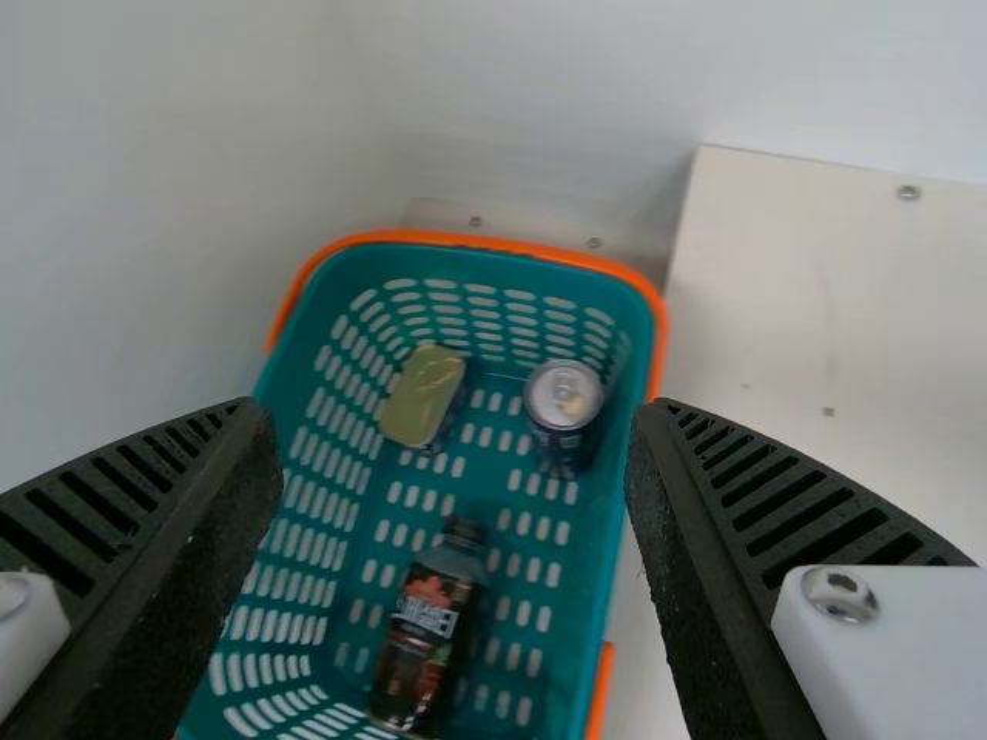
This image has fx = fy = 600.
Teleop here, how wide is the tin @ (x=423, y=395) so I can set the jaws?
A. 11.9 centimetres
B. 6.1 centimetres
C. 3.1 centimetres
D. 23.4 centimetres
B
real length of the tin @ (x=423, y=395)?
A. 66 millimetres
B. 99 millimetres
B
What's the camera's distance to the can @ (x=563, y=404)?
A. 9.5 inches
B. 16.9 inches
B
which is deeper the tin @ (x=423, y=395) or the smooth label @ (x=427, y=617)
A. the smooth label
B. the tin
B
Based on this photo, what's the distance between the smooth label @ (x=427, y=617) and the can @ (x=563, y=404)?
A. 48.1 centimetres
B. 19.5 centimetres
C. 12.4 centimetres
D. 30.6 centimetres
B
